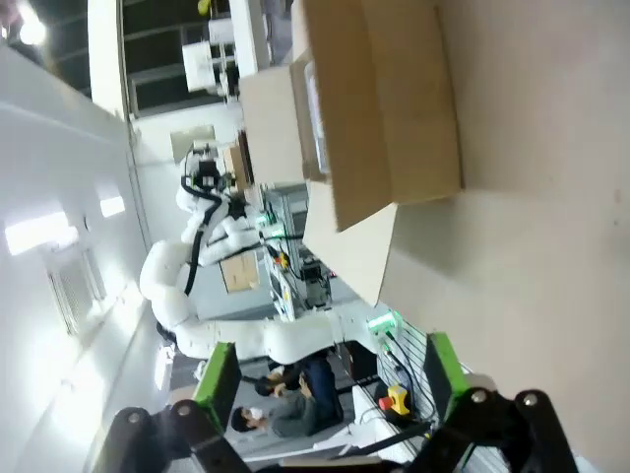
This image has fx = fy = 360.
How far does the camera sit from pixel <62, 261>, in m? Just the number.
2.45
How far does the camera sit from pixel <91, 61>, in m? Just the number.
4.47
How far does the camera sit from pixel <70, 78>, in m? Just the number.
4.29
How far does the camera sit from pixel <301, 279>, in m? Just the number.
2.51
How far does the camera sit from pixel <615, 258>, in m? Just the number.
0.22
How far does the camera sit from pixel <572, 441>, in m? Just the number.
0.28
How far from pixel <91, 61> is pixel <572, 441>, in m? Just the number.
6.63
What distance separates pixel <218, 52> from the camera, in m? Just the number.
4.41
